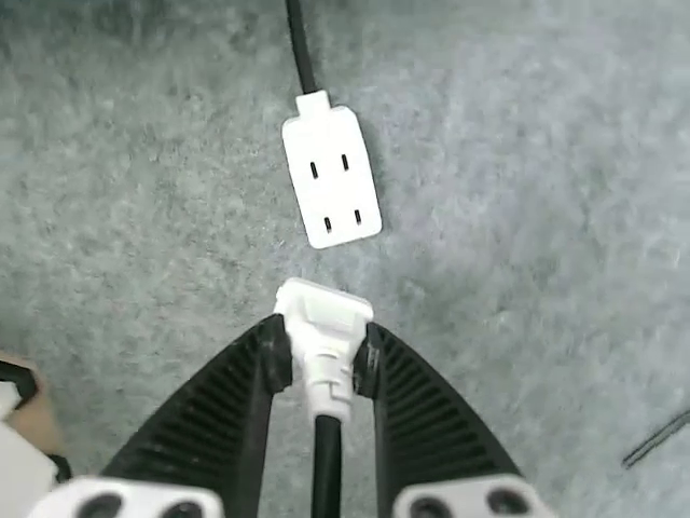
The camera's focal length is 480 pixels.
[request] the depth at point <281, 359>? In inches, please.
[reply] Estimated at 4.6 in.
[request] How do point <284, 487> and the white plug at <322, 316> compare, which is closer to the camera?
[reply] Pretty sure it's the white plug at <322, 316>.
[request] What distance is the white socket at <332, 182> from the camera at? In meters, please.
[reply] Depth: 0.187 m.
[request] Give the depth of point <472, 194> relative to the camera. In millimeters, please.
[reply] The camera is 212 mm from point <472, 194>.
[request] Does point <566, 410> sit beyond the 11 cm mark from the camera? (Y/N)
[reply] Y
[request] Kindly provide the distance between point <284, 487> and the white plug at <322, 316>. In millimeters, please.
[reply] It comes to 174 mm.
